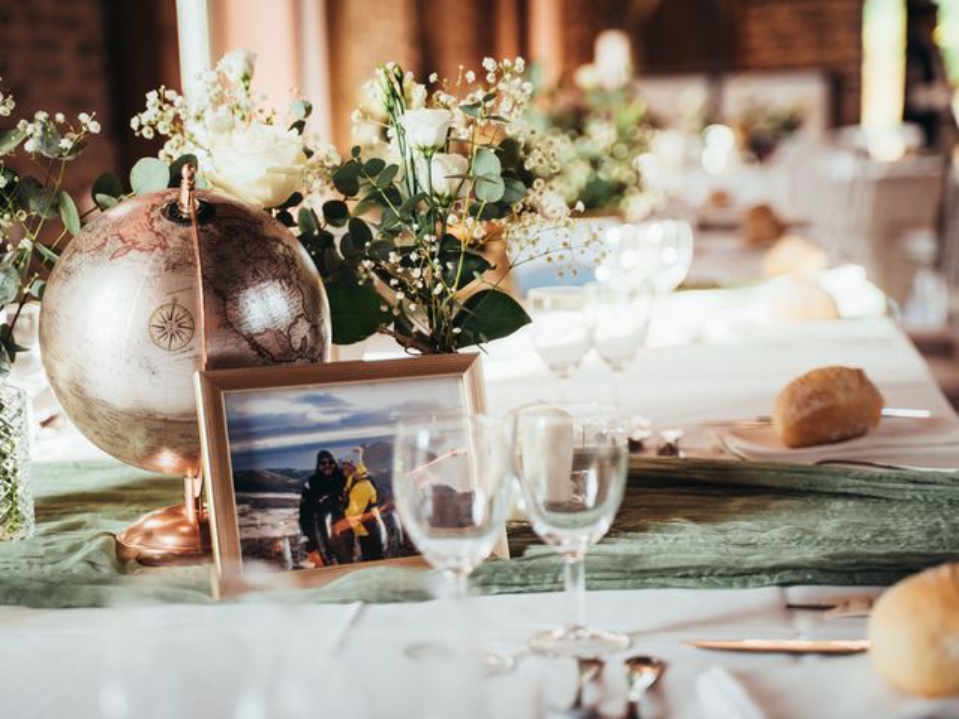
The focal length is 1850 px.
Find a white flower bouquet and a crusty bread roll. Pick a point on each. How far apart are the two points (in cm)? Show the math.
White flower bouquet: at (432, 211), depth ≈ 144.0 cm
Crusty bread roll: at (826, 408), depth ≈ 164.9 cm
Offset across the image ≈ 38.0 cm
Depth offset = 164.9 - 144.0 = 20.9 cm
Total distance = √(offset across the image² + depth offset²) = √(38.0² + 20.9²) = 43.4 cm
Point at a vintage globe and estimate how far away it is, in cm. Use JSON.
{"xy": [161, 319], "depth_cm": 131.5}
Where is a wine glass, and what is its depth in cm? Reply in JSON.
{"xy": [453, 499], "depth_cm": 115.3}
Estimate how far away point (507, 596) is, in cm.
128.6
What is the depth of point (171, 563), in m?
1.367
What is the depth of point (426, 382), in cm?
136.8
